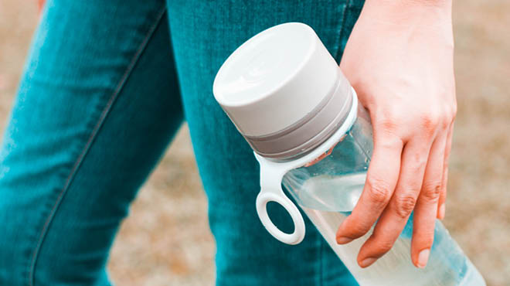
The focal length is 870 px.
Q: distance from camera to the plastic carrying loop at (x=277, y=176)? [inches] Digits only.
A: 18.5
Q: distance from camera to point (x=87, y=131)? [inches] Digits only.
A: 24.1
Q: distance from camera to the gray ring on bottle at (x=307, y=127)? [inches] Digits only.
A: 17.7
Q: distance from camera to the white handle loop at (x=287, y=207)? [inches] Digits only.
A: 18.4
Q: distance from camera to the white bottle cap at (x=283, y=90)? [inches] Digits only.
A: 17.2
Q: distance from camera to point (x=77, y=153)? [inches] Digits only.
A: 24.2
